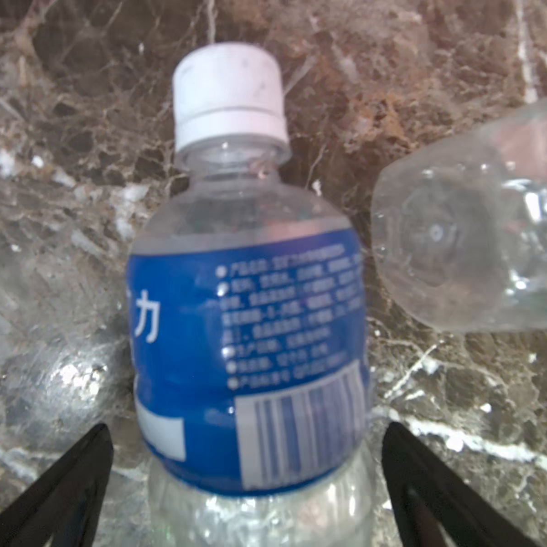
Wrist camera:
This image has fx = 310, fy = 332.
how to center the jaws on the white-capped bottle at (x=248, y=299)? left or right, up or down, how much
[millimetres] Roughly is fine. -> 1 right; 56 up
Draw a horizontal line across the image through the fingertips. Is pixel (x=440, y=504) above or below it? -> below
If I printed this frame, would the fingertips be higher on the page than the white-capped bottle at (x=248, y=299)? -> no
